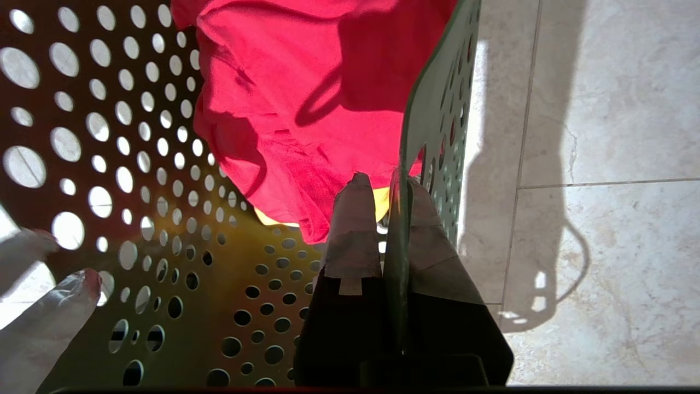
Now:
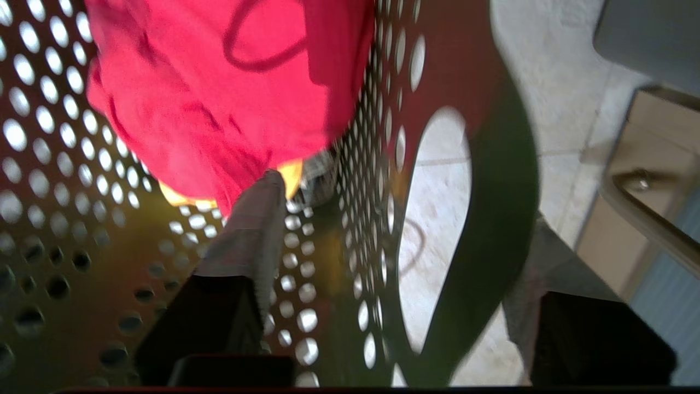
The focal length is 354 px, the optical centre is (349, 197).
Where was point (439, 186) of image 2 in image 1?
[626, 209]
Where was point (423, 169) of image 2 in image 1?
[608, 191]
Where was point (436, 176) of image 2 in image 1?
[623, 198]
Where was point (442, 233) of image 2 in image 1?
[618, 263]
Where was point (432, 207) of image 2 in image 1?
[612, 233]
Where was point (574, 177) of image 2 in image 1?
out of view
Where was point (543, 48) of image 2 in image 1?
out of view
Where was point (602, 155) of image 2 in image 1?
out of view
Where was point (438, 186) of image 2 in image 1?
[623, 210]
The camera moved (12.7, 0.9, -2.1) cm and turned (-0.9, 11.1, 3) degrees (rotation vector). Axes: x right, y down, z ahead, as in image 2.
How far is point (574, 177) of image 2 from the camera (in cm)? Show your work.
Same point in image 1: out of view, so can't triangulate
Depth ≈ 52.1 cm
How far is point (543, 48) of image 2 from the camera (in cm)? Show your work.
Same point in image 1: out of view, so can't triangulate
Depth ≈ 42.4 cm
